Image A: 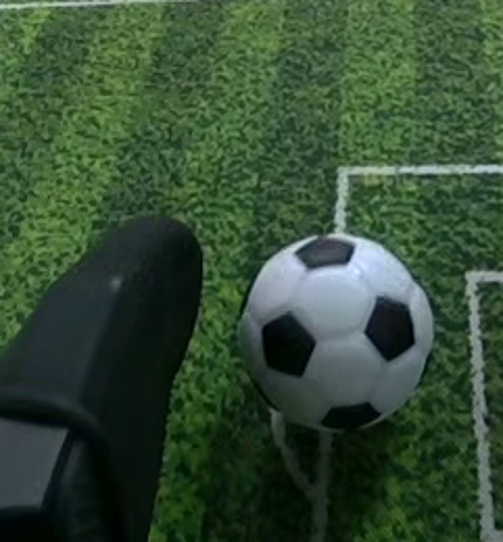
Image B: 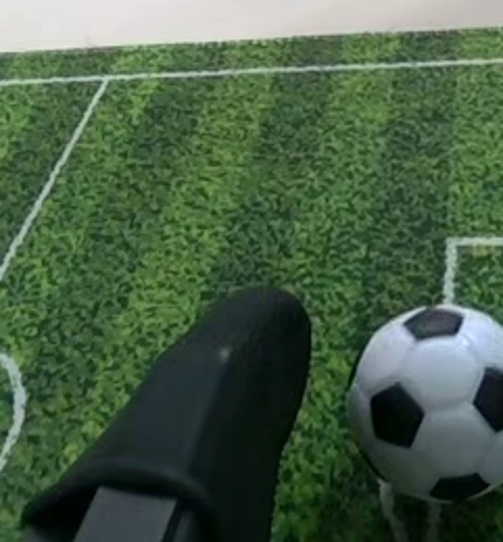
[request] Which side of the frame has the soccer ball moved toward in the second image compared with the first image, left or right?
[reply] right
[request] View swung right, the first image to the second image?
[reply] no
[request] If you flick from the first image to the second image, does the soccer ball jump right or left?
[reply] right
